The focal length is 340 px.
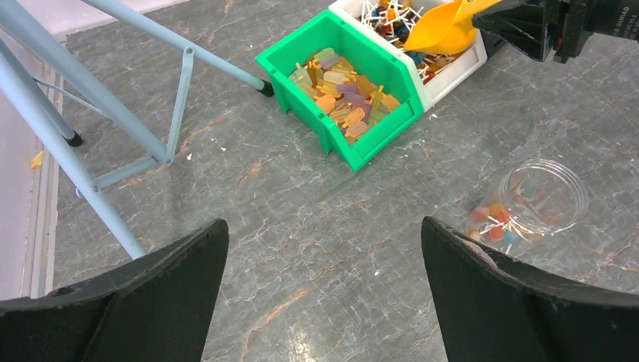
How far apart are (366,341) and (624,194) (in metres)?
0.338

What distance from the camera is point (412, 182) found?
0.407 meters

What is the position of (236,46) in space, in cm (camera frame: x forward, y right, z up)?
(53.4, -13.1, 21.2)

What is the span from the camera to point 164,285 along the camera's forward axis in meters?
0.091

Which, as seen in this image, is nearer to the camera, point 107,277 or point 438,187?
point 107,277

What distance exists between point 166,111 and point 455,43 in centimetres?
40.1

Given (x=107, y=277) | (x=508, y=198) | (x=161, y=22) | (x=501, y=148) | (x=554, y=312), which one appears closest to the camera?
(x=554, y=312)

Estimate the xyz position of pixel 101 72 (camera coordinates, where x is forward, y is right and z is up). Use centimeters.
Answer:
(54.3, -34.9, 17.4)

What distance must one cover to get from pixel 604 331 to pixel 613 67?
1.837 ft

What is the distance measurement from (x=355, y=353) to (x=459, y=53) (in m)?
0.377

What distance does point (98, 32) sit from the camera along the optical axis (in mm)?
584

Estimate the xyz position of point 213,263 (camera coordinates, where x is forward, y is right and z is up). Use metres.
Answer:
(0.128, -0.040, -0.032)

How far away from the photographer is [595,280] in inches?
13.32

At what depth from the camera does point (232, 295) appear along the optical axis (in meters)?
0.374

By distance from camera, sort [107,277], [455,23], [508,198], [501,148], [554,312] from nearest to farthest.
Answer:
1. [554,312]
2. [107,277]
3. [455,23]
4. [508,198]
5. [501,148]

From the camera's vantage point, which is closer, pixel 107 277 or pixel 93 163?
pixel 107 277

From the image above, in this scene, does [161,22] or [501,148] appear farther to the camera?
[161,22]

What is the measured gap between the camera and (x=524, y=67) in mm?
459

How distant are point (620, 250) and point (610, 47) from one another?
0.972 ft

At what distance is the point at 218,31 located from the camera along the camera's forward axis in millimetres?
553

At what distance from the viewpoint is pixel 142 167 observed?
1.273 feet

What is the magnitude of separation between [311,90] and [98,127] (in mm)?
321

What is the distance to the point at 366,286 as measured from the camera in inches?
14.26
